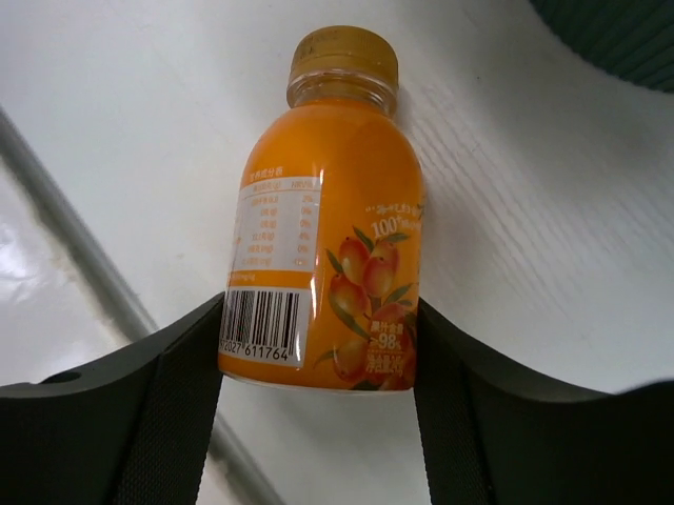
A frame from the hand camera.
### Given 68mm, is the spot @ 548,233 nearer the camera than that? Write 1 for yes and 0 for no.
0

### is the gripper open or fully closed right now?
It's partly open, with its fingers on either side of a bottle.

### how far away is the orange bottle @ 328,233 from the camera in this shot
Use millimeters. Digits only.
111

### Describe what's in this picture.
Two black gripper fingers are on either side of an orange bottle with a barcode and fruit artwork, above a pale surface with a dark green ridged object in the top right corner.

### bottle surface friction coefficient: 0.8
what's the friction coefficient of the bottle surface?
0.8

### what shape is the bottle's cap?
The cap is a short cylinder.

